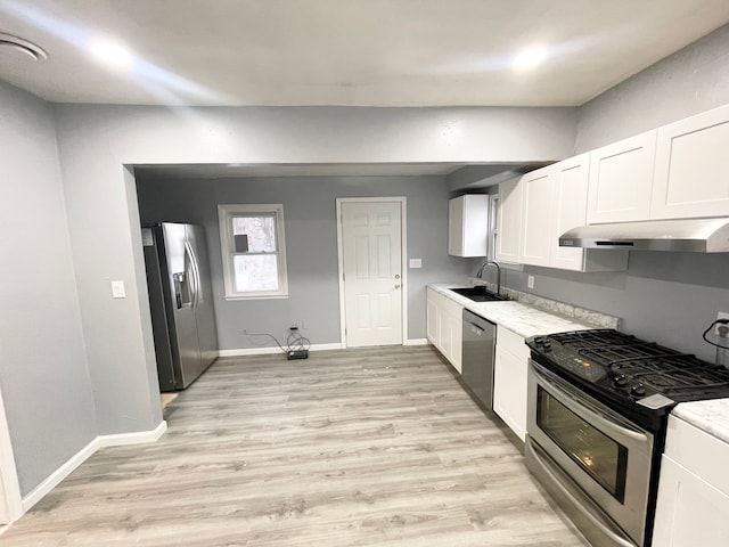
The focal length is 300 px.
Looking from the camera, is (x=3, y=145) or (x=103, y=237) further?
(x=103, y=237)

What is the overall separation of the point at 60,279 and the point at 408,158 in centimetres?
267

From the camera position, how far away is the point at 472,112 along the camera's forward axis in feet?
7.58

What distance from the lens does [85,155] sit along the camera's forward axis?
6.97 feet

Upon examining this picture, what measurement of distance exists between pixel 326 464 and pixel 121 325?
1885mm

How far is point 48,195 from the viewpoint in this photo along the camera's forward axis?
202 cm

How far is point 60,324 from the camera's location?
6.79ft

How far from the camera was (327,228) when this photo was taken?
4.14 m

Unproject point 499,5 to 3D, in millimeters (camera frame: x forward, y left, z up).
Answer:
(1275, -582, 1156)

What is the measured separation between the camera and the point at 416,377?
11.3ft

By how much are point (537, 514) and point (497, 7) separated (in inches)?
105

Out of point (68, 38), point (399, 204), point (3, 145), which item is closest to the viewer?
point (68, 38)

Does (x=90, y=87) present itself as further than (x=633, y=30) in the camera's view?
Yes

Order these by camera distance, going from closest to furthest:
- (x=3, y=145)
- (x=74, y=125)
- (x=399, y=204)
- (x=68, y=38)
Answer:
1. (x=68, y=38)
2. (x=3, y=145)
3. (x=74, y=125)
4. (x=399, y=204)

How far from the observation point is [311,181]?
13.2 feet

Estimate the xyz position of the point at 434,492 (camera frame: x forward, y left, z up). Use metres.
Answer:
(1.91, -0.45, -1.42)

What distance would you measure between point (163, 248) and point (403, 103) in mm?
2666

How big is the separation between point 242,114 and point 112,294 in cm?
167

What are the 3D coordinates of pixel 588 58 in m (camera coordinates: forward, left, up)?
(1.71, -1.29, 1.24)

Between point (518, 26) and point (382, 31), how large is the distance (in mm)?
652

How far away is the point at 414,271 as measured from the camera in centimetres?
433

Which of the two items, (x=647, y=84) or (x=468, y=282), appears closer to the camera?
(x=647, y=84)

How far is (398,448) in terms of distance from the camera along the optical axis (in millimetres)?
2318
